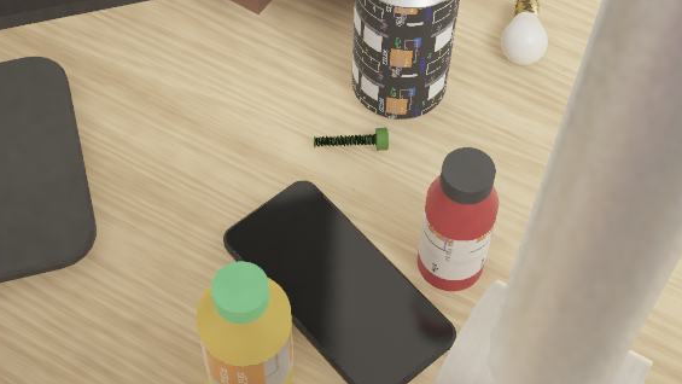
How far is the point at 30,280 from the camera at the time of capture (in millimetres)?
709

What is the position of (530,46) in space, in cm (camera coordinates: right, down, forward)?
(13.0, -10.0, 78.1)

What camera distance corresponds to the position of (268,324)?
1.975ft

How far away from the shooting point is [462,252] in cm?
66.7

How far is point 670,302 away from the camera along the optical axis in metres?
0.71

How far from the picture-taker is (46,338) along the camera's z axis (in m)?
0.69

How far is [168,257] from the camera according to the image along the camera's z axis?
719mm

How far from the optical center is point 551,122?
0.78 metres

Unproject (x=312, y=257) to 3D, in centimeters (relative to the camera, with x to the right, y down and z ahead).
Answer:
(-1.8, 4.1, 71.1)

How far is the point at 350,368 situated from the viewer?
0.67 metres

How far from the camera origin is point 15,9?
627mm

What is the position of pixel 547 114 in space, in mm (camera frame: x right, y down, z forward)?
(142, -54, 783)
